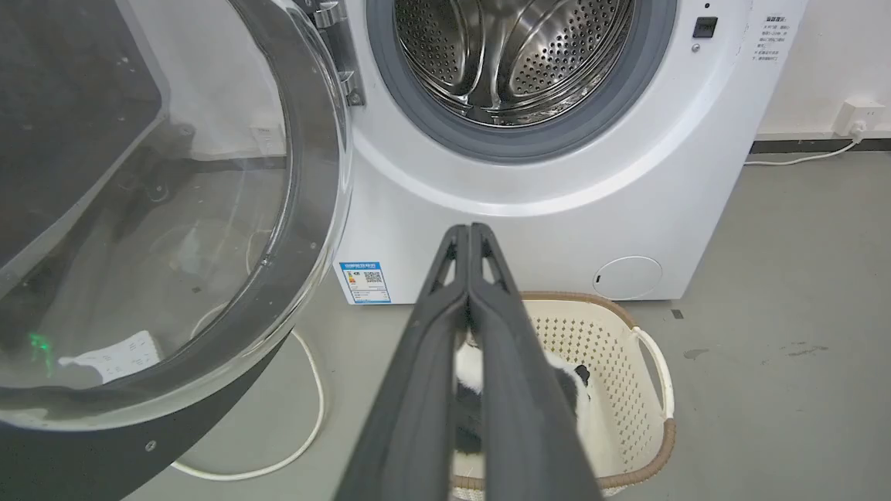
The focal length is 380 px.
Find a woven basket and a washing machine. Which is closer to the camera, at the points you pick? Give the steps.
Woven basket: pixel (590, 333), depth ≈ 54.7 cm
Washing machine: pixel (569, 65), depth ≈ 47.9 cm
Depths: 47.9 < 54.7
Closer: washing machine
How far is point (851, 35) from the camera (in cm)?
86.6
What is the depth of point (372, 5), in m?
0.404
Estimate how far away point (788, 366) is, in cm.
58.7
